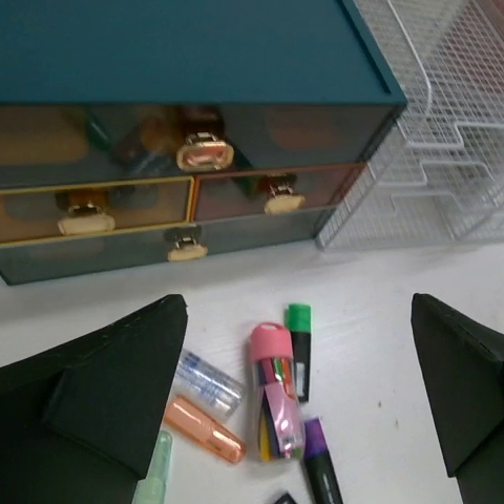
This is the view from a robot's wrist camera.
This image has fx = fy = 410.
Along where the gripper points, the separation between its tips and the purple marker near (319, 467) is 0.8 cm.
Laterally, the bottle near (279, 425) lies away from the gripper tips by 2.2 cm left.
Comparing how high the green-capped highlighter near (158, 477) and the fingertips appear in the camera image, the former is lower.
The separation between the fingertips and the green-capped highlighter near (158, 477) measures 28.8 cm.
